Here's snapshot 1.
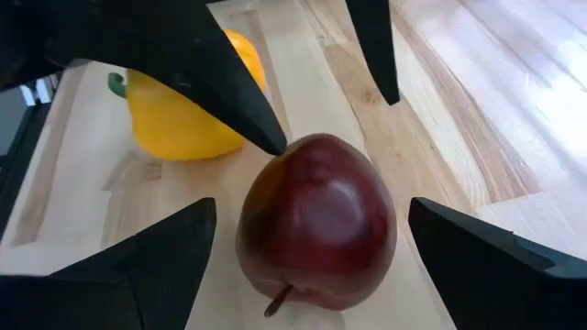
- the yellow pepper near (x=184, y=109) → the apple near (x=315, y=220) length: 9.3 cm
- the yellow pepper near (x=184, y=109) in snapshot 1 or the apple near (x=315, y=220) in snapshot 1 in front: The apple
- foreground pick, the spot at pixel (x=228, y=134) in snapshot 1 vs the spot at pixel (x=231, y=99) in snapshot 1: The spot at pixel (x=231, y=99) in snapshot 1
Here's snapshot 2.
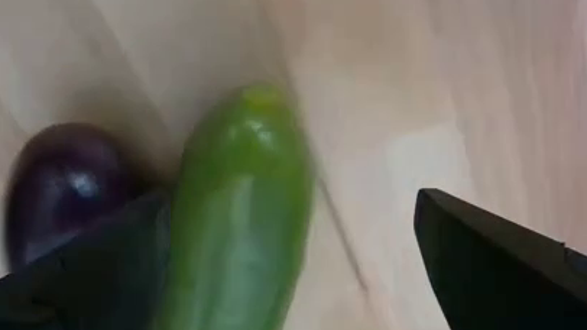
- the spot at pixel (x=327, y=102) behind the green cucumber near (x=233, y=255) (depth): 2.2 cm
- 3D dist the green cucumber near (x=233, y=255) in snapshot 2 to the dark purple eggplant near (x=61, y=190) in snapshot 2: 5.1 cm
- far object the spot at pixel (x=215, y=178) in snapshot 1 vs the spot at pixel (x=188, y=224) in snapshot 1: The spot at pixel (x=215, y=178) in snapshot 1
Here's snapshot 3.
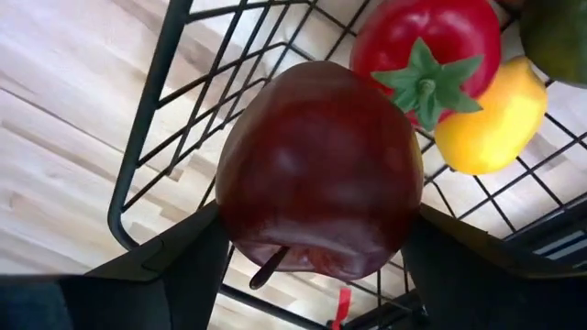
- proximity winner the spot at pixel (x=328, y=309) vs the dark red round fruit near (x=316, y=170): The dark red round fruit near (x=316, y=170)
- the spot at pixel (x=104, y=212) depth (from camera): 31.9 cm
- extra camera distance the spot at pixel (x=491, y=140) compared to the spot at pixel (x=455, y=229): 8.1 cm
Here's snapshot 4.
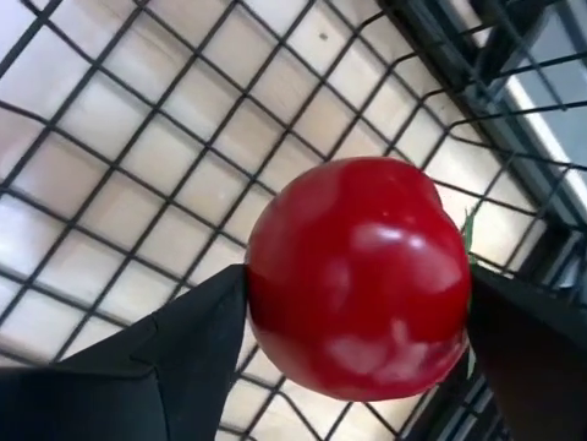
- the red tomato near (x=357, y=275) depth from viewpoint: 8.6 cm
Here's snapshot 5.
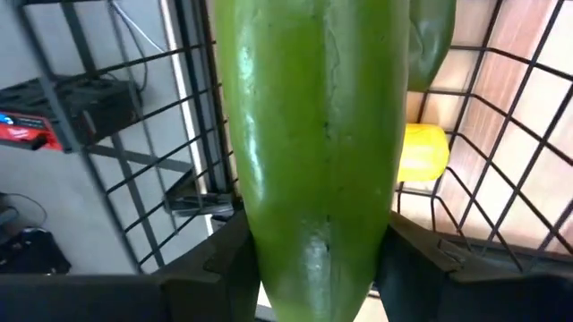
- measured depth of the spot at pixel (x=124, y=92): 121.3 cm
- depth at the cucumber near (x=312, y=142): 6.4 cm
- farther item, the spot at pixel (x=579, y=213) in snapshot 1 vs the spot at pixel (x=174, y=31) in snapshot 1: The spot at pixel (x=579, y=213) in snapshot 1
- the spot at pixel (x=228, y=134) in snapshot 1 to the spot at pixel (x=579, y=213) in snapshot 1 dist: 19.4 cm
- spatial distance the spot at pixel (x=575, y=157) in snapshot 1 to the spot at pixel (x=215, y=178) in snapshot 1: 21.8 cm
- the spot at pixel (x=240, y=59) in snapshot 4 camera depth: 17.6 cm
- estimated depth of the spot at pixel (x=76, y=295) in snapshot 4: 17.2 cm
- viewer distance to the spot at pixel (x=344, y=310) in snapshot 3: 35.9 cm
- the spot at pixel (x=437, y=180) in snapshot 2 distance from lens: 16.8 cm
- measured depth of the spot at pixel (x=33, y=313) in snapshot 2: 5.6 cm
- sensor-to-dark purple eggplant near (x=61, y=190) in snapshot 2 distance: 12.6 cm
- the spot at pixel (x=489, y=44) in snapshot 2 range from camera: 14.6 cm
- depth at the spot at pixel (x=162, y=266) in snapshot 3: 6.1 cm
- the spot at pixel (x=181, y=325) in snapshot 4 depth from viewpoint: 7.3 cm
